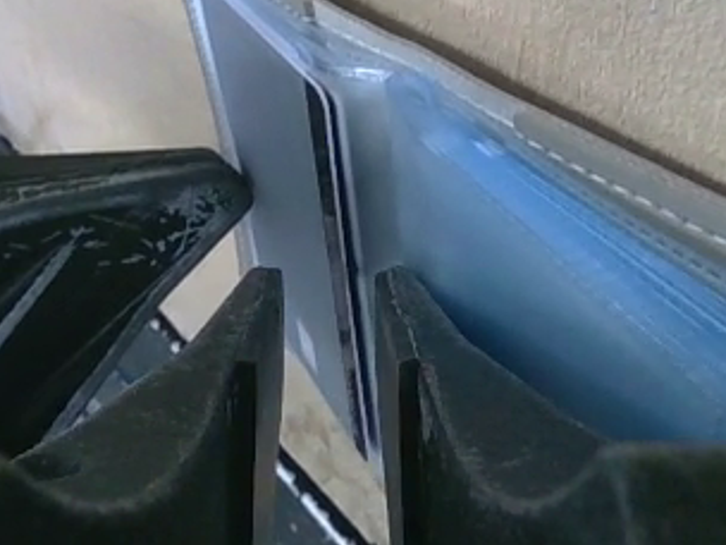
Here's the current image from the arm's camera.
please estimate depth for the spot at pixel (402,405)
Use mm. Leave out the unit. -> 103
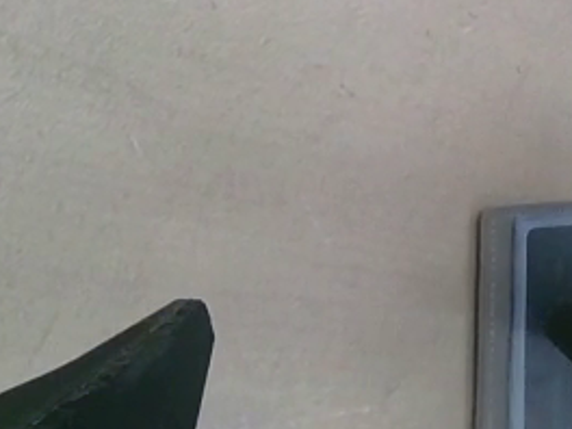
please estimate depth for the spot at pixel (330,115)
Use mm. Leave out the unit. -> 248
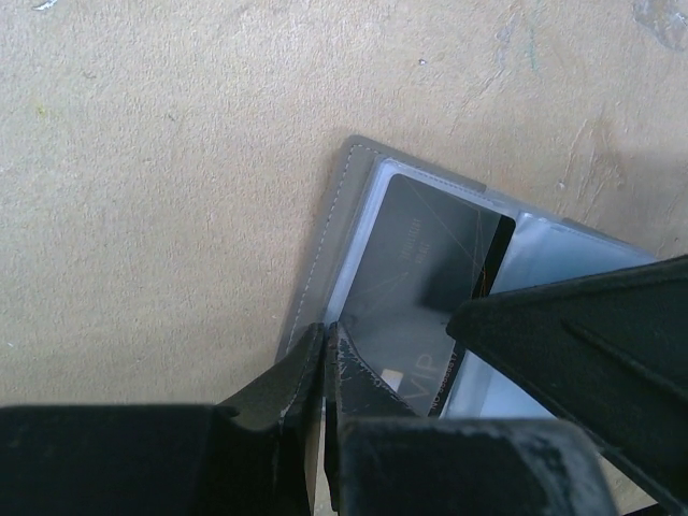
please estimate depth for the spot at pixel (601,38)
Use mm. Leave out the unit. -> 172
